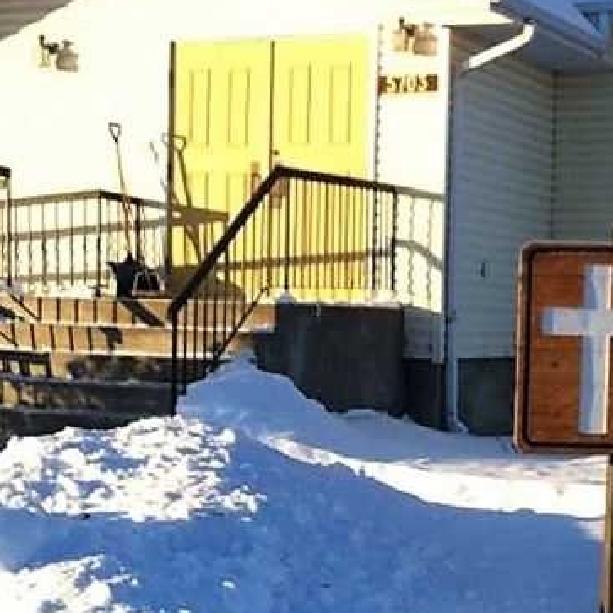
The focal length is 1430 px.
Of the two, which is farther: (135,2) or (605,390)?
(135,2)

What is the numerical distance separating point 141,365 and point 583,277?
5510 mm

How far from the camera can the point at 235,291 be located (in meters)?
12.3

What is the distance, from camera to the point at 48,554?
5434 mm

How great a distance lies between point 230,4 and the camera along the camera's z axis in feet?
40.0

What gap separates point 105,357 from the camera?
1034cm

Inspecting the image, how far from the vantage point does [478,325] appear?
483 inches

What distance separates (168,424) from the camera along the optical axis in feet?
24.0

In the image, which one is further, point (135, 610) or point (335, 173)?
point (335, 173)

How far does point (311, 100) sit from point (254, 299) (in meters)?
1.79

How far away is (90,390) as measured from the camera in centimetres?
1005

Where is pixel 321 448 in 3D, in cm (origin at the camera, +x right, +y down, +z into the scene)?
(10, 87, 893)

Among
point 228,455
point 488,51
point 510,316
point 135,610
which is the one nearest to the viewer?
point 135,610

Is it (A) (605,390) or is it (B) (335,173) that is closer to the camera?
(A) (605,390)

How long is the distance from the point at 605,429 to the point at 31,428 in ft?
18.8

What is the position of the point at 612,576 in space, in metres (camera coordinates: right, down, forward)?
(1.10, 0.97, 5.19)

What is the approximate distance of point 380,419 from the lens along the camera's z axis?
36.1 ft

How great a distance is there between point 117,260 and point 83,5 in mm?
2343

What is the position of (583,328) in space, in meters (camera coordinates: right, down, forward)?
(1.01, 0.08, 5.19)

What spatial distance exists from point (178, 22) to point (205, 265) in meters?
3.61

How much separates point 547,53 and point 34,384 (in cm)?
529

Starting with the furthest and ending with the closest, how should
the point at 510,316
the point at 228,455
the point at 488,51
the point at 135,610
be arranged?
the point at 510,316 → the point at 488,51 → the point at 228,455 → the point at 135,610

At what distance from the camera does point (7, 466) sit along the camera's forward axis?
653cm
